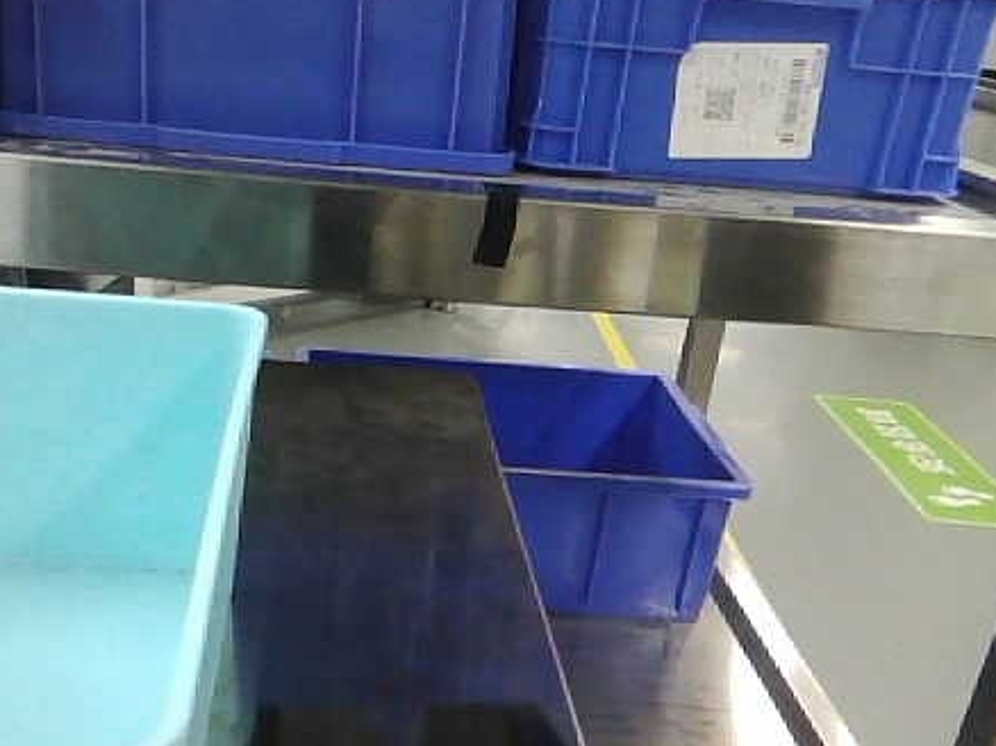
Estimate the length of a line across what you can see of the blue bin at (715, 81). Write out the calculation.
True span ≈ 30.9 cm
Endpoints: (515, 81), (976, 81)
Apparent span = 976 - 515 = 461 px
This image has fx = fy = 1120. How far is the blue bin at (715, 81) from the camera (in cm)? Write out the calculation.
Depth = focal length · true span / apparent span = 1120 · 30.9 / 461 = 75.1 cm
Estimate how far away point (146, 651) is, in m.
0.362
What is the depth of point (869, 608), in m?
2.074
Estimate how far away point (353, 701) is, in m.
0.355
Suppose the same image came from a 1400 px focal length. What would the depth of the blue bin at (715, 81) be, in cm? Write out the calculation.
Depth = focal length · true span / apparent span = 1400 · 30.9 / 461 = 93.8 cm
